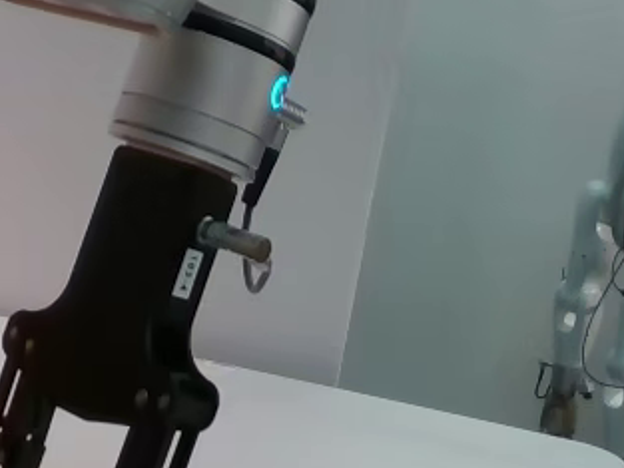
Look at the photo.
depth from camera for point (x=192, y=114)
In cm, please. 42 cm
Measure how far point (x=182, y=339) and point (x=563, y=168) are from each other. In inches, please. 94 in
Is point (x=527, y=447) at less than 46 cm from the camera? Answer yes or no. No
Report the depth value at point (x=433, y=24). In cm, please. 270 cm
